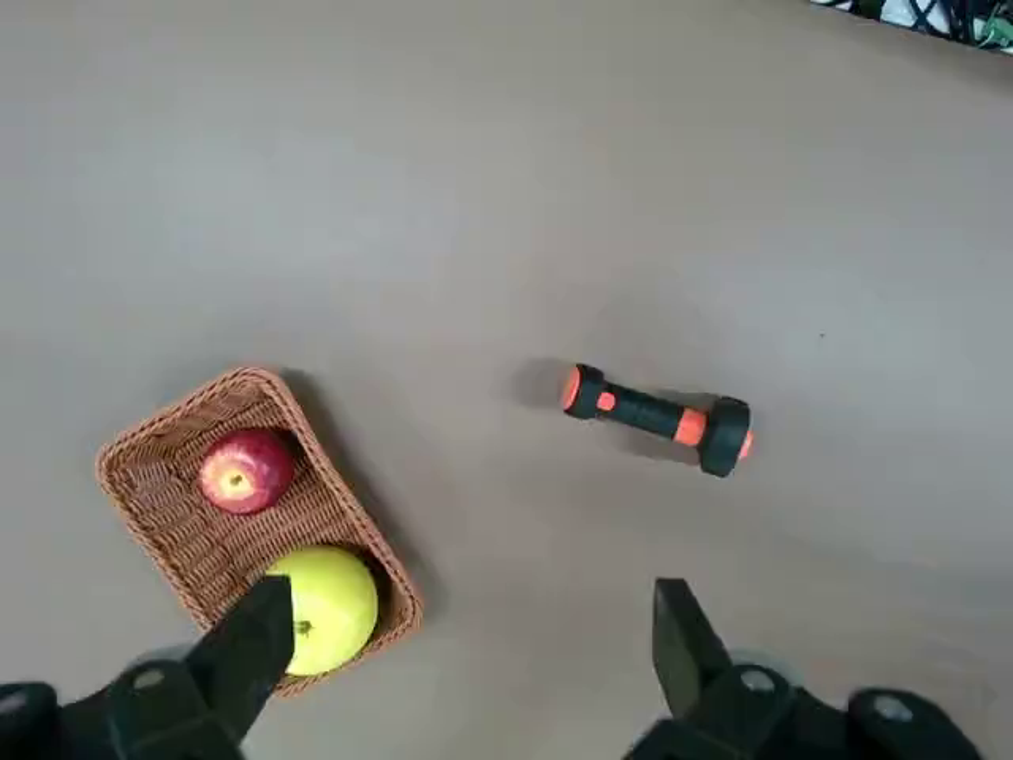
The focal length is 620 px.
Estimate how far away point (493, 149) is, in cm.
58.2
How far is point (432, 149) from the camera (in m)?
0.58
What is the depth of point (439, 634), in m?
0.64
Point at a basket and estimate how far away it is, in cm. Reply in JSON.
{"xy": [212, 553], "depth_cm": 61.3}
